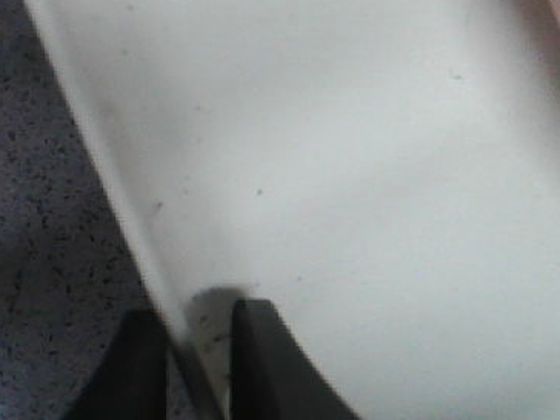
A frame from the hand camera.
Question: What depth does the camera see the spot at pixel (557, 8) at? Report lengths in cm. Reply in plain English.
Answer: Along the camera's viewing axis, the spot at pixel (557, 8) is 15.4 centimetres out.

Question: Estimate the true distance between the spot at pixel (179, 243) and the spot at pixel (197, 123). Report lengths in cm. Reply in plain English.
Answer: The spot at pixel (179, 243) and the spot at pixel (197, 123) sit about 2.2 centimetres from each other.

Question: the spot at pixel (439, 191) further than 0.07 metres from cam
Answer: yes

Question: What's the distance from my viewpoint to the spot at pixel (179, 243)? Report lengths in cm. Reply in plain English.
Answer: Along the camera's viewing axis, the spot at pixel (179, 243) is 13.8 centimetres out.

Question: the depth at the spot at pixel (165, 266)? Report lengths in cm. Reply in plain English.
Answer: Relative to the camera, the spot at pixel (165, 266) sits at a depth of 13.8 centimetres.

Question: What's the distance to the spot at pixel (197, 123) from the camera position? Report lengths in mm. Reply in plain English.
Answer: Relative to the camera, the spot at pixel (197, 123) sits at a depth of 138 millimetres.

